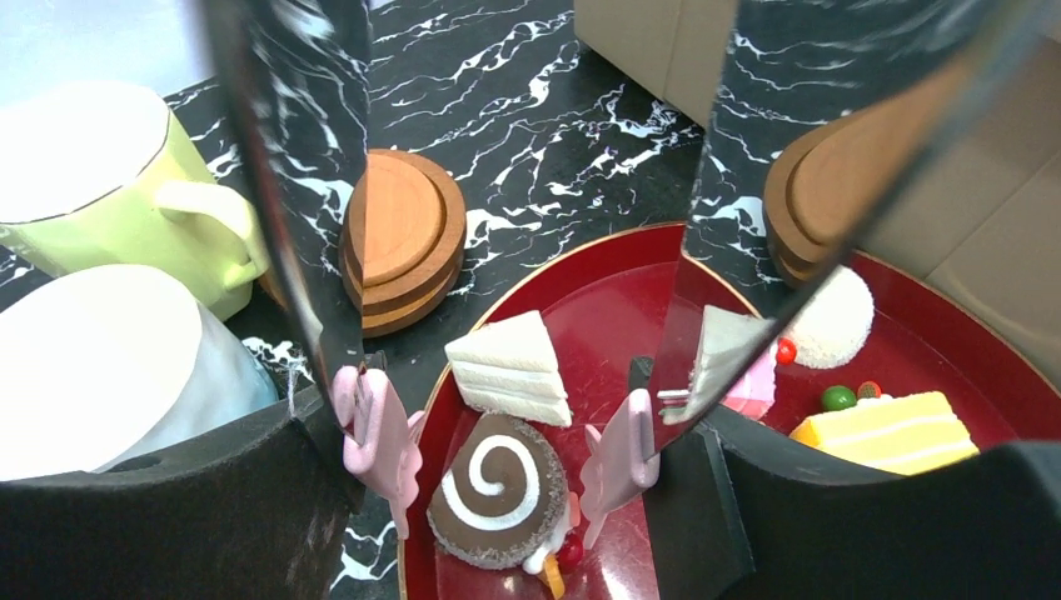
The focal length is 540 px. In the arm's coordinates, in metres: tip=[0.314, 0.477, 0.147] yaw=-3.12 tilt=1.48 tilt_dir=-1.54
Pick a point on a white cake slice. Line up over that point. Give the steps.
White cake slice: pixel (502, 356)
Where the gripper would land: (519, 469)
Gap right in the picture ≈ -0.006 m
Gap up in the picture ≈ 0.040 m
Picture right, in the arm's axes = (cos(yaw), sin(yaw)) = (cos(-3.12), sin(-3.12)) = (-1.000, -0.022)
Picture up, in the arm's axes = (-sin(yaw), cos(yaw)) = (0.022, -1.000)
Move = gap right · picture right + gap up · picture up = -0.006 · (-1.000, -0.022) + 0.040 · (0.022, -1.000) = (0.007, -0.040) m
New position = tip + move = (0.314, 0.477) + (0.007, -0.040) = (0.321, 0.437) m
Length of the move = √(0.007² + (-0.040)²) = 0.041 m
Already lined up (within 0.02 m)? 0.041 ≥ 0.02, so no
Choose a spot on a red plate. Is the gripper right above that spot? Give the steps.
Red plate: pixel (598, 293)
Where the gripper would land: (519, 469)
Gap right in the picture ≈ 0.042 m
Gap up in the picture ≈ 0.108 m
Picture right, in the arm's axes = (cos(yaw), sin(yaw)) = (cos(-3.12), sin(-3.12)) = (-1.000, -0.022)
Picture up, in the arm's axes = (-sin(yaw), cos(yaw)) = (0.022, -1.000)
Move = gap right · picture right + gap up · picture up = 0.042 · (-1.000, -0.022) + 0.108 · (0.022, -1.000) = (-0.040, -0.109) m
New position = tip + move = (0.314, 0.477) + (-0.040, -0.109) = (0.274, 0.368) m
Length of the move = √((-0.040)² + (-0.109)²) = 0.116 m
Lined up (within 0.02 m)? 0.116 ≥ 0.02, so no
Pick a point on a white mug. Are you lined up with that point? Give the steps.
White mug: pixel (130, 374)
Where the gripper would land: (519, 469)
Gap right in the picture ≈ -0.137 m
Gap up in the picture ≈ 0.020 m
Picture right, in the arm's axes = (cos(yaw), sin(yaw)) = (cos(-3.12), sin(-3.12)) = (-1.000, -0.022)
Picture up, in the arm's axes = (-sin(yaw), cos(yaw)) = (0.022, -1.000)
Move = gap right · picture right + gap up · picture up = -0.137 · (-1.000, -0.022) + 0.020 · (0.022, -1.000) = (0.137, -0.017) m
New position = tip + move = (0.314, 0.477) + (0.137, -0.017) = (0.451, 0.460) m
Length of the move = √(0.137² + (-0.017)²) = 0.138 m
Lined up (within 0.02 m)? 0.138 ≥ 0.02, so no
